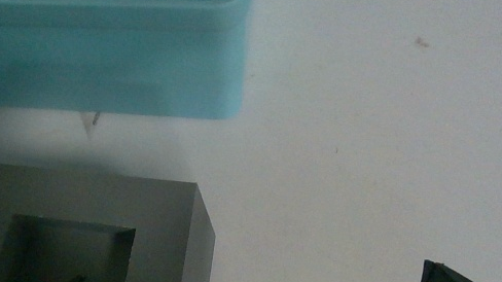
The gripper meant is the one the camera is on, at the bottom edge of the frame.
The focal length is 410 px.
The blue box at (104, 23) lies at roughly 16.8 cm from the camera.
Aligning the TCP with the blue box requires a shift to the left.
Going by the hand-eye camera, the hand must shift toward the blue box up.
